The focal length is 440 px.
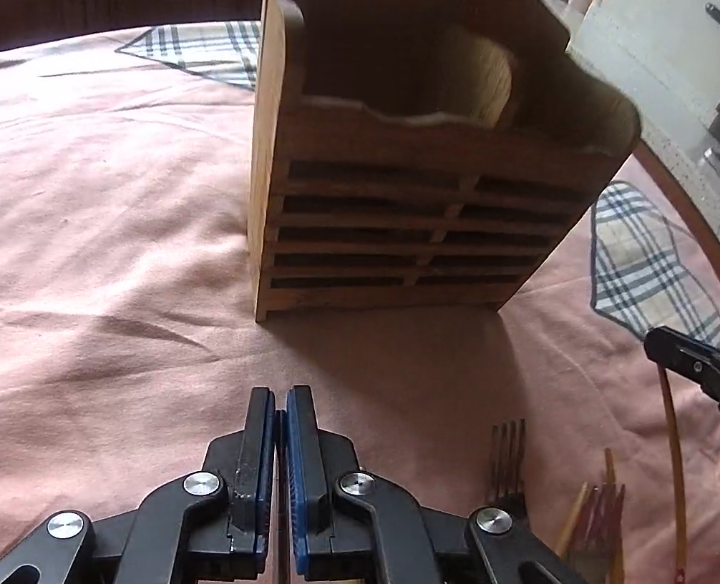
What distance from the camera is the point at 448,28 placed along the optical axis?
149mm

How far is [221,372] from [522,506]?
0.512 feet

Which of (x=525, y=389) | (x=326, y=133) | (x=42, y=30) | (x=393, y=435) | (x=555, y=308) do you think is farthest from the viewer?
(x=42, y=30)

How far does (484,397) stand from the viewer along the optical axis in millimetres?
213

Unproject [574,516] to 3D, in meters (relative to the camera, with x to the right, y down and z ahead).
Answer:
(0.115, 0.112, 0.186)

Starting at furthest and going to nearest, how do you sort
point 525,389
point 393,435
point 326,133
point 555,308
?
point 555,308 > point 525,389 > point 393,435 > point 326,133

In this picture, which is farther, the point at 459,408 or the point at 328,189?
the point at 459,408

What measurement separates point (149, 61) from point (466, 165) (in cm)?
30.1

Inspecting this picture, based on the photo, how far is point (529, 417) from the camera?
0.215 m

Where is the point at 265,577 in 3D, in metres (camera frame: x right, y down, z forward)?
(-0.031, 0.108, 0.139)

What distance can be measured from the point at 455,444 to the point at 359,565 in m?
0.141

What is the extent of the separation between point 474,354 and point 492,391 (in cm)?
2.2

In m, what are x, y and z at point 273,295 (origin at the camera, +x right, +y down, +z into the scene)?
(-0.037, 0.002, 0.188)

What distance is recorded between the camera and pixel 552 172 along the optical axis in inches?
6.21

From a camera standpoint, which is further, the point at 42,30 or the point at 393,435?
the point at 42,30

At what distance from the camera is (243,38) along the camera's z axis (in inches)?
13.86

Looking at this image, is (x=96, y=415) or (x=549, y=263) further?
(x=549, y=263)

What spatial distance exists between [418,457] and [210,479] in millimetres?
131

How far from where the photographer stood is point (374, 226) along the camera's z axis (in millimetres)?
164

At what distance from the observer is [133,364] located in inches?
6.64

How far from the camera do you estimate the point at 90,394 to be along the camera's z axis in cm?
15.4

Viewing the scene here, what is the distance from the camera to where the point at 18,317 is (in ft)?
0.524

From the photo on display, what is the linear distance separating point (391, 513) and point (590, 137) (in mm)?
172
